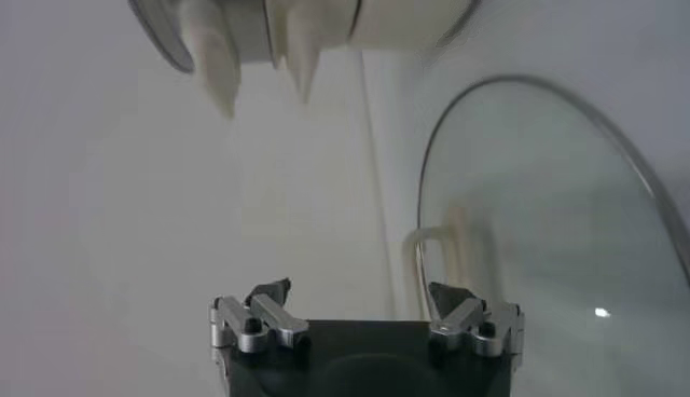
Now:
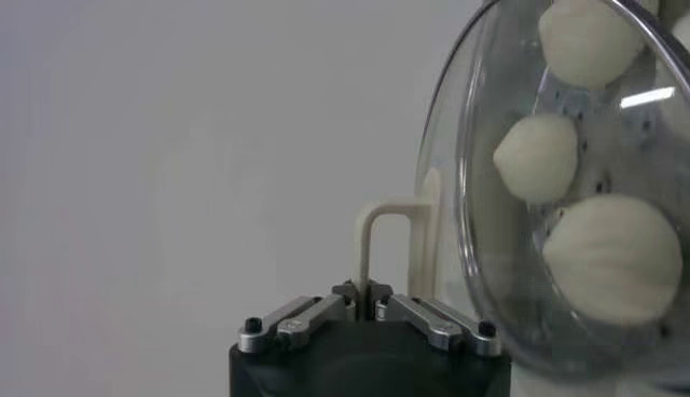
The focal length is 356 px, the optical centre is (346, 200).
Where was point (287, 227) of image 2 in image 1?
[95, 133]
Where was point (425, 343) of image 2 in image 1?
on the gripper
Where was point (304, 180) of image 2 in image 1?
[105, 83]
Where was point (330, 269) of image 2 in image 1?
[150, 167]
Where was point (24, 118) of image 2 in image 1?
out of view
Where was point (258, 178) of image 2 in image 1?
[52, 89]
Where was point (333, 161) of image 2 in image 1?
[132, 59]
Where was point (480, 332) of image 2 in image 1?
on the gripper
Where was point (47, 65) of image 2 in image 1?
out of view
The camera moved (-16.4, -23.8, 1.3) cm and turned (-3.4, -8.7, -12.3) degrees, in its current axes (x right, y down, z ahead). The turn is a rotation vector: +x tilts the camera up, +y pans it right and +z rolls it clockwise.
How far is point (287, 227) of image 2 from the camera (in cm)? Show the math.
Same point in image 1: (95, 133)
Lens distortion: small
Without the rotation = (95, 133) rotated by (3.4, 8.7, 12.3) degrees = (185, 74)
Disparity in y = 74 − 227 = -153 px
Pixels from centre = 74 − 200 = -126 px
Depth = (focal length × move down − pixels from centre × move ahead) ÷ disparity = (356 × (-23.8) − (-126) × 1.3) ÷ (-153) = (-8472.8 − (-163.8)) ÷ (-153) = -8309 ÷ (-153) = 54.3 cm
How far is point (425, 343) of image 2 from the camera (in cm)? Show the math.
Same point in image 1: it moves with the camera, so can't triangulate
Depth by eye ≈ 15.3 cm
